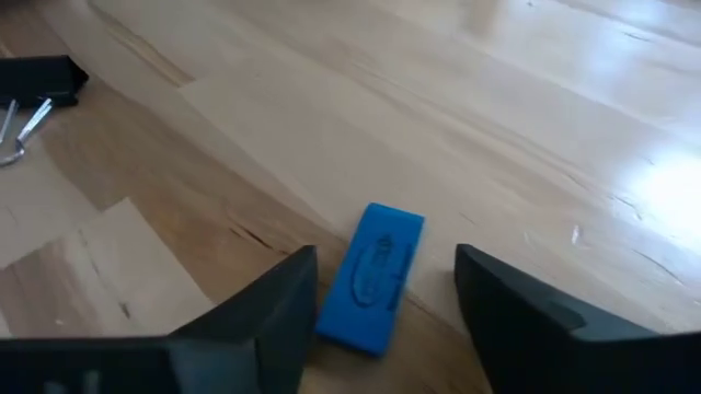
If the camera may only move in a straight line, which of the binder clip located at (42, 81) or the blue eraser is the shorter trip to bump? the blue eraser
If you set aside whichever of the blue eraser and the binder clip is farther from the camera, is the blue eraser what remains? yes
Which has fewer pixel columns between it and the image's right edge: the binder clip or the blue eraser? the blue eraser
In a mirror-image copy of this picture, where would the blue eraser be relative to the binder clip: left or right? left
